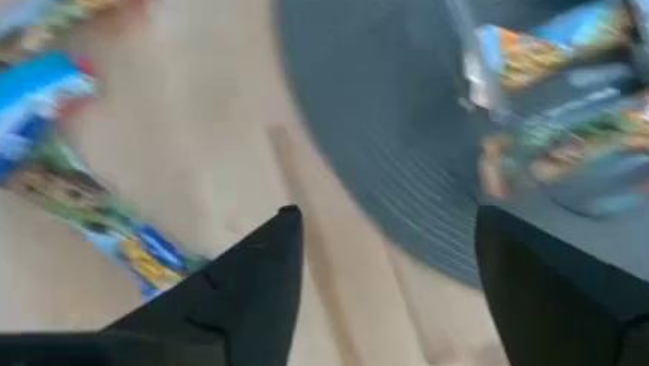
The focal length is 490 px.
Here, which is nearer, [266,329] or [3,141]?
[266,329]

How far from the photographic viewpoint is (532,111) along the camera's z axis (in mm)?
288

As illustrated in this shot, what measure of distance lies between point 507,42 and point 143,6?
214 mm

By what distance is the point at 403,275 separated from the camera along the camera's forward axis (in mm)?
277

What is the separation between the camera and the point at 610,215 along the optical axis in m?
0.284

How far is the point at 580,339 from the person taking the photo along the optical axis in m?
0.067

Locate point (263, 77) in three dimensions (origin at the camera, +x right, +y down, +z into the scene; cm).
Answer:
(-3.6, -6.3, 28.9)

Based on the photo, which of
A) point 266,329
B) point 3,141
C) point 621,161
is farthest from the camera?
point 621,161

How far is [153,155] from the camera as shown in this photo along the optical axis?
281 mm

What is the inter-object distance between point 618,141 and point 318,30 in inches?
7.29

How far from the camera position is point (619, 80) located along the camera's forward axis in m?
0.290

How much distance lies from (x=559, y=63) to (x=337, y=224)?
0.156m

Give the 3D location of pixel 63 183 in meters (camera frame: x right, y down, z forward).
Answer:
(-0.131, 0.000, 0.253)

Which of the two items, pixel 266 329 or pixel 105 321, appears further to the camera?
pixel 105 321

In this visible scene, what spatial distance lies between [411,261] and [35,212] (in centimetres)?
20.8

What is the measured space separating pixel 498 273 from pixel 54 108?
26.7 centimetres

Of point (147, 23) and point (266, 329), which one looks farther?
point (147, 23)

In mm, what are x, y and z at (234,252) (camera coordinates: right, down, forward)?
(-15, 12, 83)

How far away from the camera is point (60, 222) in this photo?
274mm

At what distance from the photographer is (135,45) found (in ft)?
0.947

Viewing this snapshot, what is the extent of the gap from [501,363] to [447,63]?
0.580ft

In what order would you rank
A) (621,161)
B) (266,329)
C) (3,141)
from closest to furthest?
1. (266,329)
2. (3,141)
3. (621,161)

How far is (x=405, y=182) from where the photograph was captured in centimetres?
28.3
